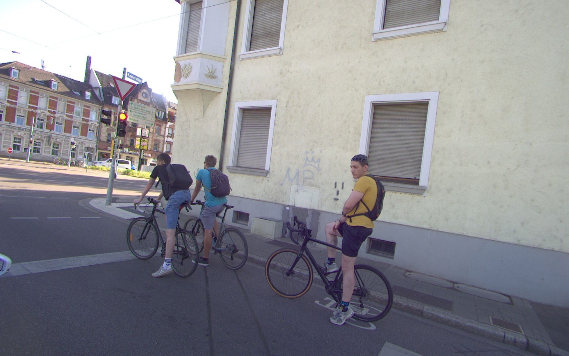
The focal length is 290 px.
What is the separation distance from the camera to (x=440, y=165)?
597cm

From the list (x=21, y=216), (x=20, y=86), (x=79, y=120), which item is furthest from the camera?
(x=79, y=120)

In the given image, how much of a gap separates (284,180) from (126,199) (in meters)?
7.91

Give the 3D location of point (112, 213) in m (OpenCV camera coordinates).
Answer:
(-5.34, 0.80, 9.00)

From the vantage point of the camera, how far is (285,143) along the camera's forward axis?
792 centimetres

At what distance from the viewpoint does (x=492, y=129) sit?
5553mm

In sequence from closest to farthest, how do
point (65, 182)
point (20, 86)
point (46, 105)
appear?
1. point (65, 182)
2. point (20, 86)
3. point (46, 105)

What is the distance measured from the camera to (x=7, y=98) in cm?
4352

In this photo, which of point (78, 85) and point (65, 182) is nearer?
point (65, 182)

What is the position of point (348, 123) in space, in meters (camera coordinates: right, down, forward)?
(1.52, -1.45, 7.01)

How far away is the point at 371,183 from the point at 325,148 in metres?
3.93

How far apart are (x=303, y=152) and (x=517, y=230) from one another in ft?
15.3

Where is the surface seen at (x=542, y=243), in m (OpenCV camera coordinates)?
(4.46, 0.96, 5.09)

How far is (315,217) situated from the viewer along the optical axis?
727cm

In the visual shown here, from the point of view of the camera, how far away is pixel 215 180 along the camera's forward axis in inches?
198

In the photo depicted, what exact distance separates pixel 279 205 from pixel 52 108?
2248 inches

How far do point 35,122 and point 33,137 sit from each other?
2.25 metres

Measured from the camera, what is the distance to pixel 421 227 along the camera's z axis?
6.10 meters

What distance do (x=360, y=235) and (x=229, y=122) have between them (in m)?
6.62

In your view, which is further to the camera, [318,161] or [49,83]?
[49,83]

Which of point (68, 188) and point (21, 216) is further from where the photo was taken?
point (68, 188)

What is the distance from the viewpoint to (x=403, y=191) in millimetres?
6217

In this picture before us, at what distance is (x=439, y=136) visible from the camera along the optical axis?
237 inches
